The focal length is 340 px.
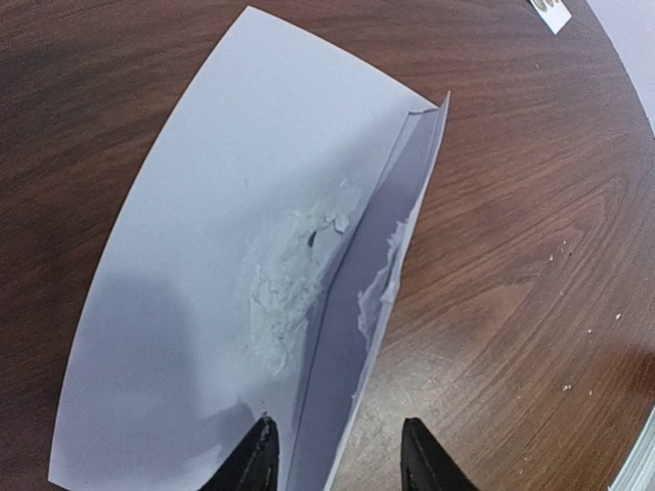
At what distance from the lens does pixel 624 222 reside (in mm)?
250

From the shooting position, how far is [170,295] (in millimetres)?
109

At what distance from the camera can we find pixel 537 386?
17.4 centimetres

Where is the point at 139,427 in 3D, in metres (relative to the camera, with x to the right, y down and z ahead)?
(-0.070, 0.061, 0.098)

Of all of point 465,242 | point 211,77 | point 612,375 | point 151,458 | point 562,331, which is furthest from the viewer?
point 612,375

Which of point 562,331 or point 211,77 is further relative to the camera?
point 562,331

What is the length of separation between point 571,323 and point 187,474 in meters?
0.23

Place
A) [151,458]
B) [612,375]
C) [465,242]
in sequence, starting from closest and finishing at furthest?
[151,458]
[465,242]
[612,375]

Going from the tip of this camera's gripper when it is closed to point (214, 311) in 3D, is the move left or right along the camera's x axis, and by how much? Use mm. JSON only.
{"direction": "left", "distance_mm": 44}

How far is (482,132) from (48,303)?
8.74 inches

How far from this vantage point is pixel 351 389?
4.74 inches

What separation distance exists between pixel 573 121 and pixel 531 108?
2.69 inches

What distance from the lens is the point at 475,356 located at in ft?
0.51

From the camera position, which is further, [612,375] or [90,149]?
[612,375]

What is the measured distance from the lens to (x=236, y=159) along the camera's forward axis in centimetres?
12.3

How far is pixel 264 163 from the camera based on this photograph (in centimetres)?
12.7

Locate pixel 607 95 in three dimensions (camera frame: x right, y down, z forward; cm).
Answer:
(31.5, -18.6, 28.4)

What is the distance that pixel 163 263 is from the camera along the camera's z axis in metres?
0.11

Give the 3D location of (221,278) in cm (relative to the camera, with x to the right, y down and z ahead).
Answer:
(-4.0, 0.8, 11.7)

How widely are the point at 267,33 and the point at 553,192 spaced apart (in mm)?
199

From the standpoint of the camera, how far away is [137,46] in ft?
0.36

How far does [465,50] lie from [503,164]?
0.262 feet

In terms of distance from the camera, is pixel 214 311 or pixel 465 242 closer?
pixel 214 311

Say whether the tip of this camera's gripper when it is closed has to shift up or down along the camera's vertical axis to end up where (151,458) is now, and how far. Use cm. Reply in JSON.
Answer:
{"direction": "down", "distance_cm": 2.0}

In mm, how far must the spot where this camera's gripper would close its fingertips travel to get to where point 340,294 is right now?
52

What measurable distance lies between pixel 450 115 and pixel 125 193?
0.16 meters

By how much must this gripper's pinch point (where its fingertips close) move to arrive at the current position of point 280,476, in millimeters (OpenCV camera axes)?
(-23, 33, 22)
